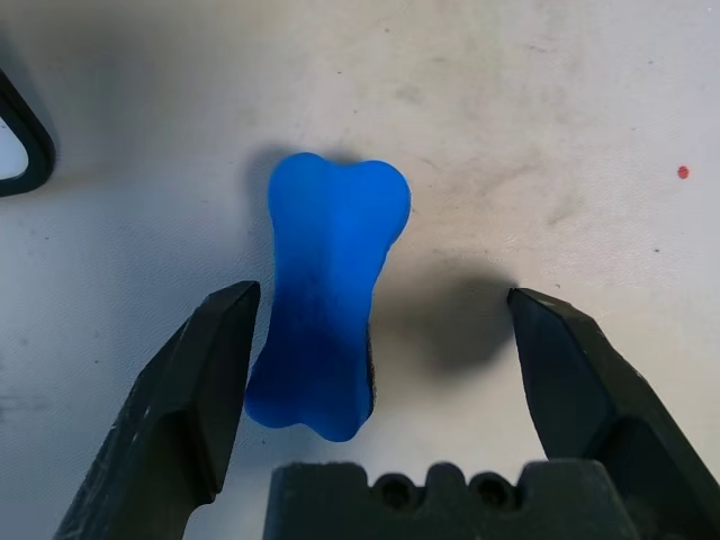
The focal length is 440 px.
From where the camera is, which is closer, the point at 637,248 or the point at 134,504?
the point at 134,504

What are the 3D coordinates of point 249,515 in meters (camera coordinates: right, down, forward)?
(-0.035, 0.082, 0.146)

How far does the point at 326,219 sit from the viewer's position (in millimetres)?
112

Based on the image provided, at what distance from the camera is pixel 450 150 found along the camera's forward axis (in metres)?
0.124

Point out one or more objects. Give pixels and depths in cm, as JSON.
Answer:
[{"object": "blue bone-shaped eraser", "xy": [326, 293], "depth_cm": 11.4}]

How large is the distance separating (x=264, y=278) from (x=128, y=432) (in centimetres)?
6.7

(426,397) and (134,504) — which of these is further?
(426,397)

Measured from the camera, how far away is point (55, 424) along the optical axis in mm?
143

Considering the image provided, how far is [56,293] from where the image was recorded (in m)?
0.137

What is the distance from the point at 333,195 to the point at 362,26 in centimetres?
4.8

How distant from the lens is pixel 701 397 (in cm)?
13.3

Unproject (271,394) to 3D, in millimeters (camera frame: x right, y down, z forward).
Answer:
(-22, 33, 117)

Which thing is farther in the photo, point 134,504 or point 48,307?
point 48,307

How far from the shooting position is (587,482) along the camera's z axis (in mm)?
61

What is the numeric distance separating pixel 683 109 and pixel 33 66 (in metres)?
0.175

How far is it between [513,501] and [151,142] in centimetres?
11.7

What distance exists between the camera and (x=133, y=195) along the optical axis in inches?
4.93

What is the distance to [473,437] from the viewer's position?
0.450ft
